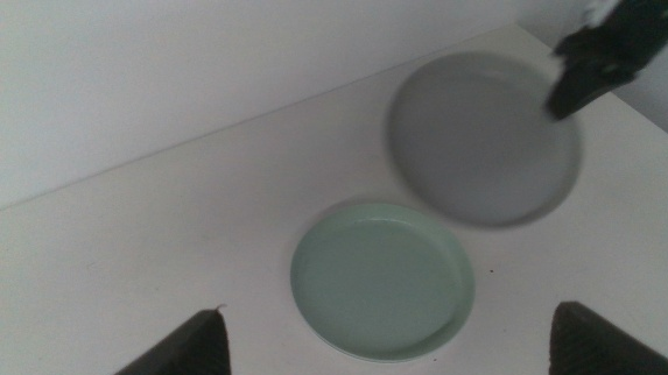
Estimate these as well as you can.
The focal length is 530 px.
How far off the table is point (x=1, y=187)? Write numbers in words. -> three centimetres
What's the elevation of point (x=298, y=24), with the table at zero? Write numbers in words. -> eleven centimetres
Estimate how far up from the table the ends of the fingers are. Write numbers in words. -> thirty-six centimetres
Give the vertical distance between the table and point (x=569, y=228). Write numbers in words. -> zero centimetres
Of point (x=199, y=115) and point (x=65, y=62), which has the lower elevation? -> point (x=199, y=115)
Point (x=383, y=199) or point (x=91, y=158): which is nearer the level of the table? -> point (x=383, y=199)
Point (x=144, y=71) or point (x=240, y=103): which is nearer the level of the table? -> point (x=240, y=103)
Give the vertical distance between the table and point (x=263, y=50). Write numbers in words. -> nine centimetres
